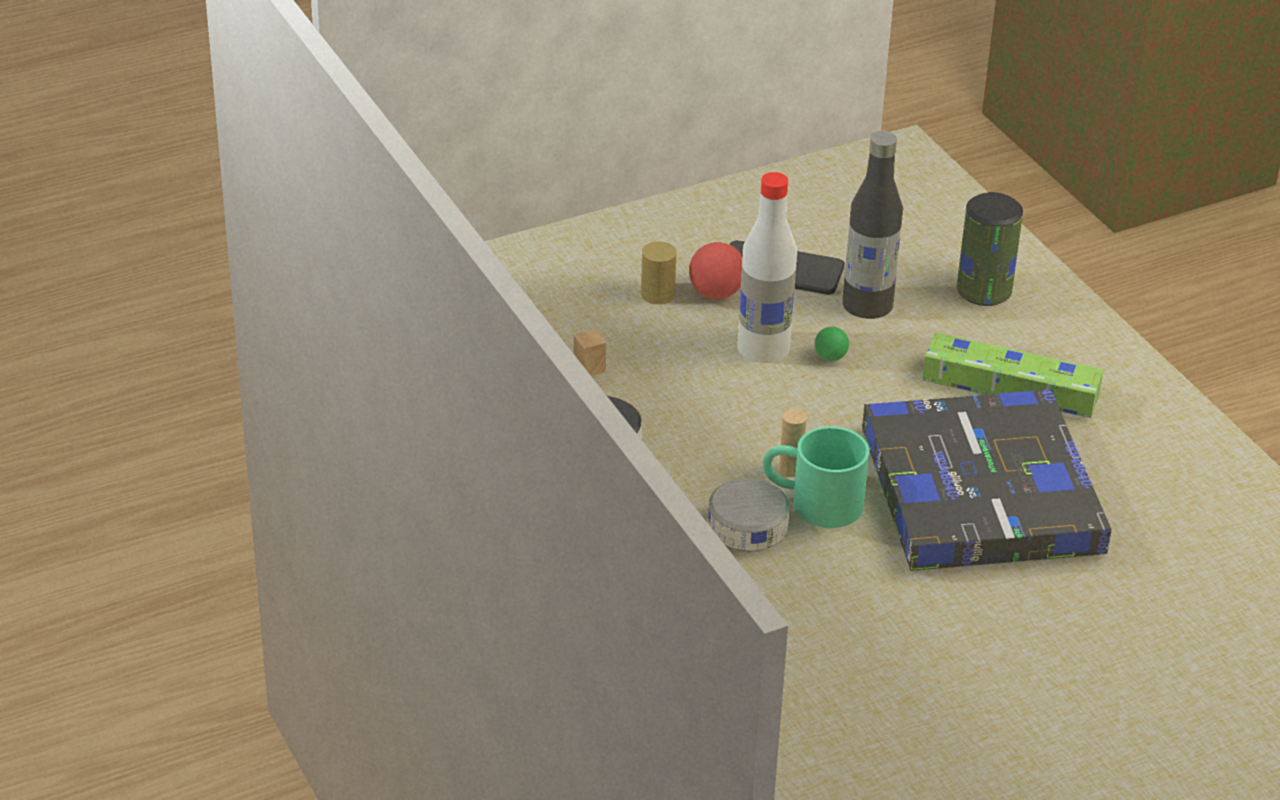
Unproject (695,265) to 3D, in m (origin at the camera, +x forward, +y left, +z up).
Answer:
(3.124, -0.064, 0.156)

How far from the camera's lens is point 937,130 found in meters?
4.682

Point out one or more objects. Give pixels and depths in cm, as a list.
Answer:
- ball [716, 270]: 311.1 cm
- can [748, 514]: 280.4 cm

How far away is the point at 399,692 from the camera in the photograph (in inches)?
115.33

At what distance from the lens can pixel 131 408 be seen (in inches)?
158.67

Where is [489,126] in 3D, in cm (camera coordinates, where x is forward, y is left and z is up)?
(326.5, 18.3, 33.2)

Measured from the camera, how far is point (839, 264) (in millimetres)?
3202

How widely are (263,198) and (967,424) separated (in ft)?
2.622

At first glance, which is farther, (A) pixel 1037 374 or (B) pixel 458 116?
(B) pixel 458 116

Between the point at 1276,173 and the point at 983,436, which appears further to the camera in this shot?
the point at 1276,173

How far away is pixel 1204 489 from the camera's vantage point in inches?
114.48

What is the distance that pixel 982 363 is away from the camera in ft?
9.887

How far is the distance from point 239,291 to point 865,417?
733 mm

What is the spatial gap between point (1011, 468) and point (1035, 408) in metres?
0.110

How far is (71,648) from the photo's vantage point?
3627mm

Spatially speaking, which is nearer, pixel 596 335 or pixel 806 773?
pixel 806 773

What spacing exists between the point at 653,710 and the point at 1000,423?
83.4cm

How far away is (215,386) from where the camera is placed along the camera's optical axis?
4.076 metres
